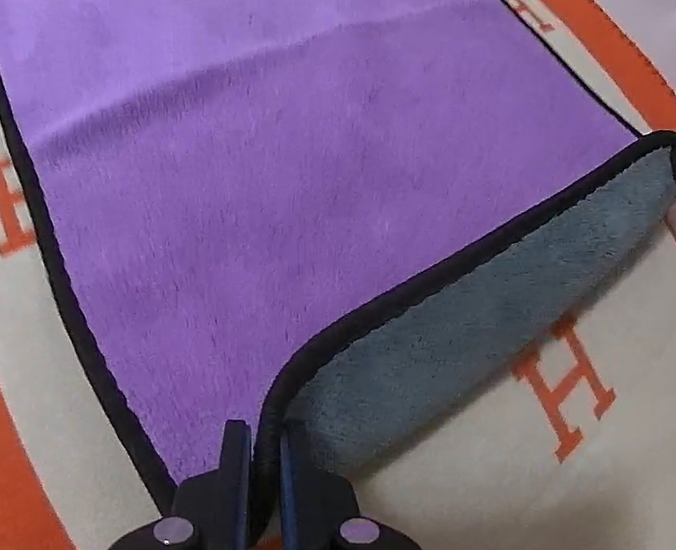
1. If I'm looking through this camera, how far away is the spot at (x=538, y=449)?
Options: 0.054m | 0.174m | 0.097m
0.174m
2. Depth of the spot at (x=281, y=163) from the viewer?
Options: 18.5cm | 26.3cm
18.5cm
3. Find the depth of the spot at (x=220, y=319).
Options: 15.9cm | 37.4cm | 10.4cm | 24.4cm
15.9cm
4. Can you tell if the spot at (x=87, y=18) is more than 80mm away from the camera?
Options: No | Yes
Yes
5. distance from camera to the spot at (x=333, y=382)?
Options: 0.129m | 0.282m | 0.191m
0.129m
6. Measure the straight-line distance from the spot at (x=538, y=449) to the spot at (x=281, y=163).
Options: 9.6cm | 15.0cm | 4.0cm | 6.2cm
15.0cm
